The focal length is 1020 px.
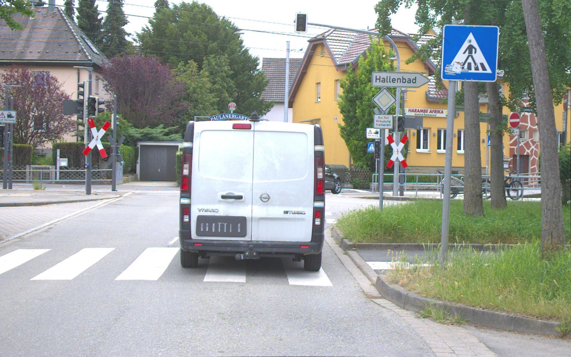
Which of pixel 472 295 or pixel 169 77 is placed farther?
pixel 169 77

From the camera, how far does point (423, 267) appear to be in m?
13.8

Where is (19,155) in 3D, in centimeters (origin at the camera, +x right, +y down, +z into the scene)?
(-1133, -81, 4368)

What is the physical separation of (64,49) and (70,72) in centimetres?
171

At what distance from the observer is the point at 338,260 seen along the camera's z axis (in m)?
14.9

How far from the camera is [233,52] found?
75.4 metres

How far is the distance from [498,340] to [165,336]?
2.82 meters

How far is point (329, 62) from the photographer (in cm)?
6961

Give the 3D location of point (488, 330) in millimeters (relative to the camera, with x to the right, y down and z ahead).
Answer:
(1824, 1381, 9086)

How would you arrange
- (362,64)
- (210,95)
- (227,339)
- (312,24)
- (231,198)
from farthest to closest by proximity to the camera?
(210,95), (362,64), (312,24), (231,198), (227,339)

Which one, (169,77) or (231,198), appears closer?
(231,198)

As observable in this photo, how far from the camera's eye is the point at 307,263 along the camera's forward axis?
42.6 ft

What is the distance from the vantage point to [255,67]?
77.3m

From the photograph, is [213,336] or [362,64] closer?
[213,336]

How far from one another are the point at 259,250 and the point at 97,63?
2194 inches

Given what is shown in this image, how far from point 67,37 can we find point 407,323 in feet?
203

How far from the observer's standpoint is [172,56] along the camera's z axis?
75796 mm

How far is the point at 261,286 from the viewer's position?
11.9 m

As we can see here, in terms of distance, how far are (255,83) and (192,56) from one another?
5.07 meters

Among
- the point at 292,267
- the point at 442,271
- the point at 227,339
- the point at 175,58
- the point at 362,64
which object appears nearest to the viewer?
the point at 227,339

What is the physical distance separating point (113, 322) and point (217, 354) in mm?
1645

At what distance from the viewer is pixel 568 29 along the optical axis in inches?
729

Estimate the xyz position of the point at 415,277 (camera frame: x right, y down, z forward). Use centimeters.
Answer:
(146, 113, 1129)
